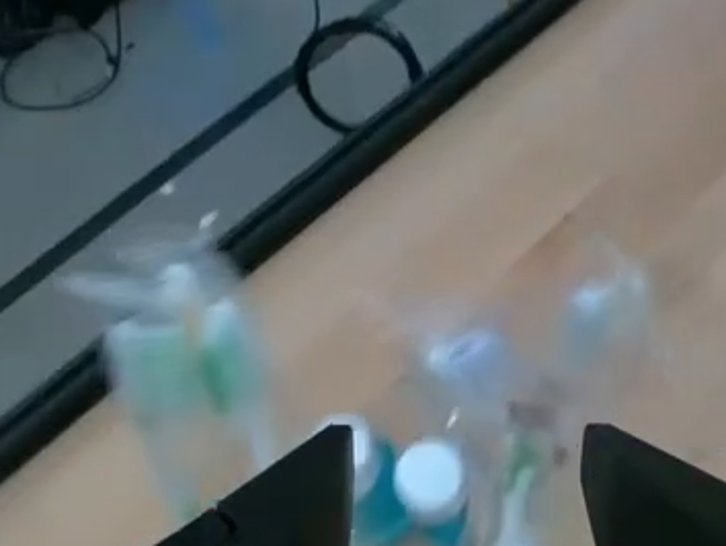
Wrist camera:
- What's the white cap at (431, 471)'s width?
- 23 mm.
